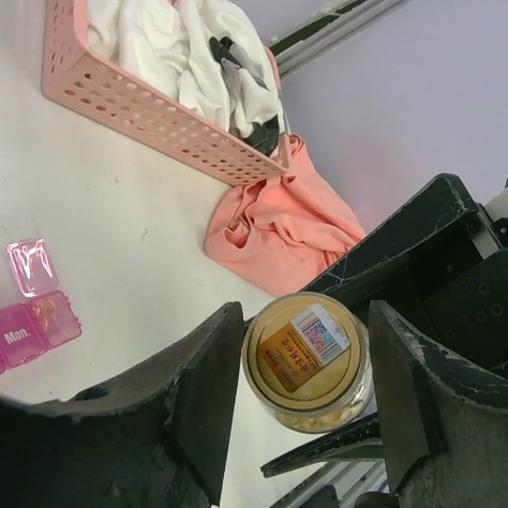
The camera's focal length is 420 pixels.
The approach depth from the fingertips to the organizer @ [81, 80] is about 0.266 m.
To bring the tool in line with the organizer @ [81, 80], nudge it left.
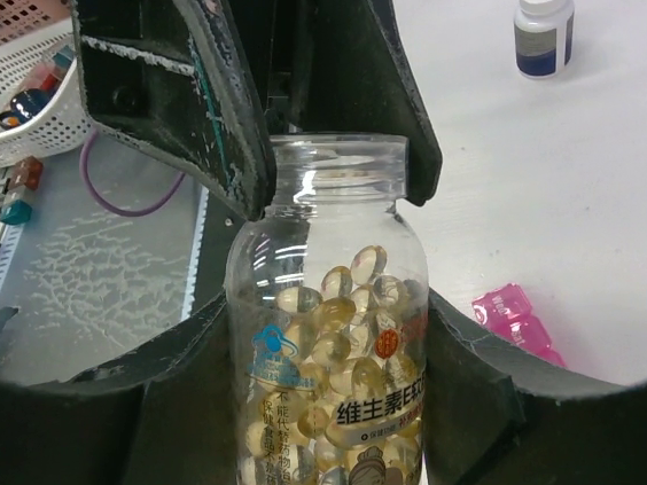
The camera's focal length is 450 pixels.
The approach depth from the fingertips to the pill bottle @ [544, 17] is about 0.310 m.
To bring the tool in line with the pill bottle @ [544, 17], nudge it right.
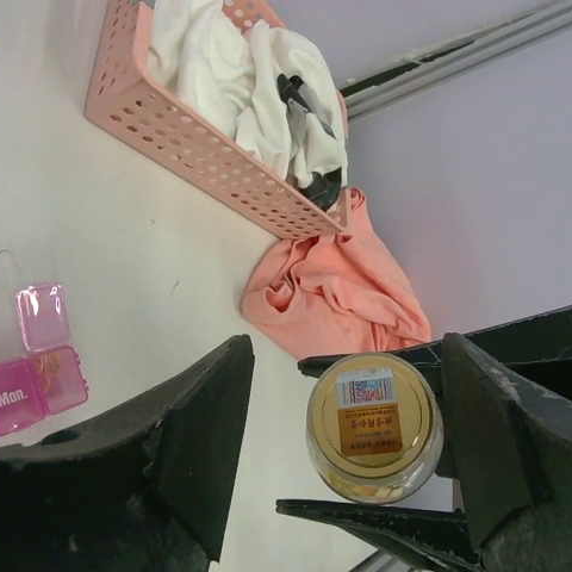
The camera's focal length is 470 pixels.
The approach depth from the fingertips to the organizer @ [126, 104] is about 0.248 m.
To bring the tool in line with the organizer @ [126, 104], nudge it left.
